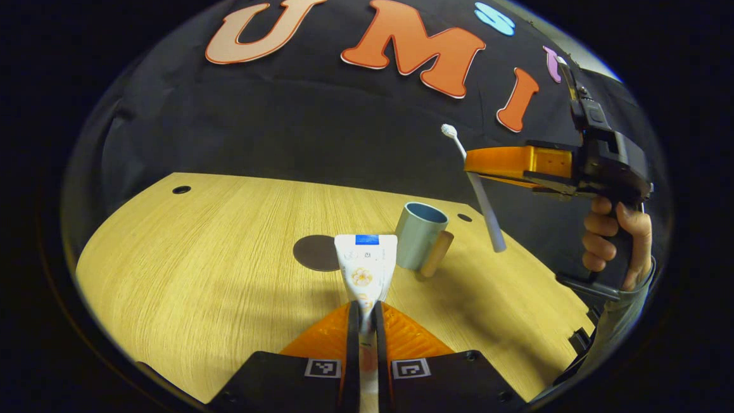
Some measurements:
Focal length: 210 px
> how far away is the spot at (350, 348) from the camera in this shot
It's about 0.081 m away.
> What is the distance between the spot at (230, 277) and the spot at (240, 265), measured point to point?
About 0.035 m.
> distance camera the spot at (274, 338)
The spot at (274, 338) sits about 0.179 m away.
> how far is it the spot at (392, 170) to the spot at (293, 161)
Roughly 0.338 m in a straight line.
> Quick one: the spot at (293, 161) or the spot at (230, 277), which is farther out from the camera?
The spot at (293, 161) is the more distant one.
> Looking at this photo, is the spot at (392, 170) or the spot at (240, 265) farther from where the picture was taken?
Farther: the spot at (392, 170)
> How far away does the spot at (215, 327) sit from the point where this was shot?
About 0.157 m from the camera.
